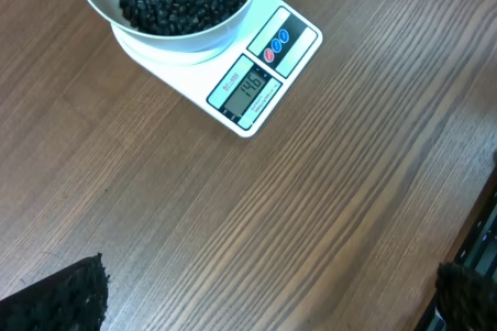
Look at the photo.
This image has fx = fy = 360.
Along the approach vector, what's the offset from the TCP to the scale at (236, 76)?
30.8 cm
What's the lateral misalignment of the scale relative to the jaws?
Left by 4.7 cm
